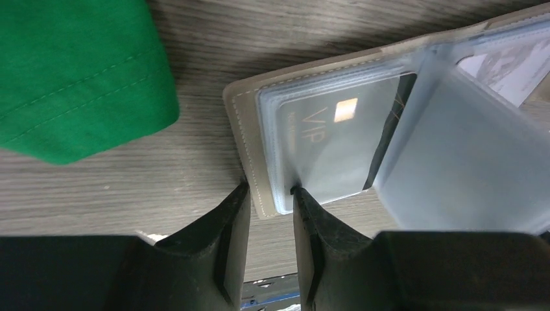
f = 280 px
> In the frame, are the jaws right or left of the green cloth at (88, 98)?
[a] right
[b] left
[a] right
> Estimate from the photo: is the dark VIP card at (338, 123) within 2.2 cm of the gripper's fingertips in a straight line?
[a] No
[b] Yes
[a] No
> i need to know: does the green cloth at (88, 98) go farther from the camera or closer to the camera when it's moved to the dark VIP card at (338, 123)?
[a] farther
[b] closer
[a] farther
